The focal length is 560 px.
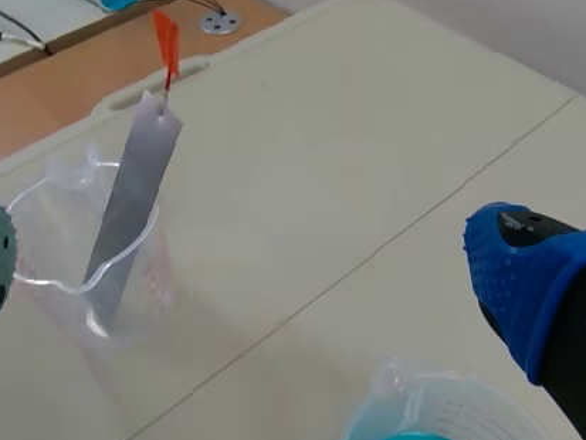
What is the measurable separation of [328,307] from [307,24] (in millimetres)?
324

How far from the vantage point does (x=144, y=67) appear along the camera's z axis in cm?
88.6

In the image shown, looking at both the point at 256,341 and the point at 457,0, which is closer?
the point at 256,341

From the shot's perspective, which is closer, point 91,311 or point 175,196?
point 91,311

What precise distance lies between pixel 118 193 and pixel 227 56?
0.252 m

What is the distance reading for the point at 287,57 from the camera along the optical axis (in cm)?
53.0

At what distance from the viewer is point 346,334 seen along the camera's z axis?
1.148 ft

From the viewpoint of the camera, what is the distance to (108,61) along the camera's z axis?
0.900 metres

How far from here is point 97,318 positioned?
0.301m

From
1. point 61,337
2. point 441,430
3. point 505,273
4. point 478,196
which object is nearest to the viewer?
point 505,273

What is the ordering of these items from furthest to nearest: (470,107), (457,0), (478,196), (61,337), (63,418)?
(457,0) > (470,107) > (478,196) > (61,337) > (63,418)

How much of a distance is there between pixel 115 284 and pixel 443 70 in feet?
1.189

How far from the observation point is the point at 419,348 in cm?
34.2

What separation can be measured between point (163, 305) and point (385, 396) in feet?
0.523

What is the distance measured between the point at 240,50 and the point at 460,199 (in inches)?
10.30

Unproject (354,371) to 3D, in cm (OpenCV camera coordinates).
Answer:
(3.7, 9.1, 33.5)

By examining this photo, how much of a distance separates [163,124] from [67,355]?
0.161 meters

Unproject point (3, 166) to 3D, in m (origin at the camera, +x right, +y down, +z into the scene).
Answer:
(-0.234, -0.043, 0.446)

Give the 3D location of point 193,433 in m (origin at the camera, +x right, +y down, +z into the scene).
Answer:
(-0.056, 0.121, 0.315)

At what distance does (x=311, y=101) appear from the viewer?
48.9cm

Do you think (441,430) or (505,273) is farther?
(441,430)

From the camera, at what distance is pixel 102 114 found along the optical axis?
486 millimetres

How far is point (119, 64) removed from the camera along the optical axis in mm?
893
